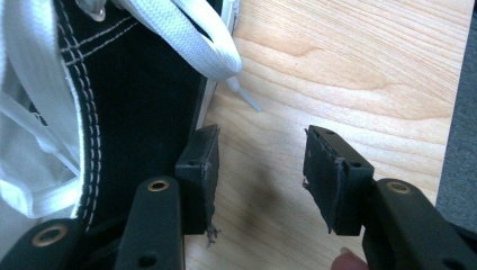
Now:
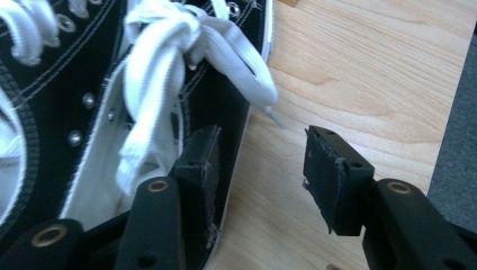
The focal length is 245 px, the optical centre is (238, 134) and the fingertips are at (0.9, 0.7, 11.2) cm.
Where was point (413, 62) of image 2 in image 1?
[411, 24]
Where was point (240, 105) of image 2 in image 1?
[191, 81]
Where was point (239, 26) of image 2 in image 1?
out of view
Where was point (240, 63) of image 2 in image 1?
[178, 15]
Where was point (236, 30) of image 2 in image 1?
out of view
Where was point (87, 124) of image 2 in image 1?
out of view
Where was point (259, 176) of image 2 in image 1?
[230, 172]
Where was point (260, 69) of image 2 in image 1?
[217, 31]
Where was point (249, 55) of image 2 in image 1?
[196, 8]
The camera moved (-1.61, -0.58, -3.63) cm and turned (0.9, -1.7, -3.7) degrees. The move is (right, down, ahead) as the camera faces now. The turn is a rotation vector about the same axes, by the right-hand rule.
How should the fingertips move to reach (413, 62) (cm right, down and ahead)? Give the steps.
Match in image 1: (411, 24)
Lens distortion: small
Without the rotation = (411, 24) rotated by (-0.9, 1.7, 3.7) degrees = (428, 38)
Shift in y = 38 − 62 = -24 px
Pixels from centre = 38 − 134 = -96 px
Depth = (focal length × move down − pixels from centre × move ahead) ÷ shift = (245 × (-0.58) − (-96) × (-3.63)) ÷ (-24) = (-142.1 − 348.48) ÷ (-24) = -490.58 ÷ (-24) = 20.4 cm
Right of the camera ≈ 14.7 cm
Down from the camera ≈ -6.1 cm
Offset = (right, down, depth) − fingertips = (14.7, -6.1, 20.4) − (0.9, 0.7, 11.2) = (13.8, -6.8, 9.2) cm
If I closed now, would that point be between the fingertips? no
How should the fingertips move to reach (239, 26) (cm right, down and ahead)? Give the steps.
Match in image 1: out of view, so can't triangulate
Estimated depth ≈ 14.8 cm
Right of the camera = (x − centre x) × depth ÷ focal length = (239 − 238) × 14.8 ÷ 245 = 0.1 cm
Down from the camera = (y − centre y) × depth ÷ focal length = (26 − 134) × 14.8 ÷ 245 = -6.5 cm
Offset = (right, down, depth) − fingertips = (0.1, -6.5, 14.8) − (0.9, 0.7, 11.2) = (-0.8, -7.2, 3.6) cm
If I closed now, would that point be between the fingertips? no
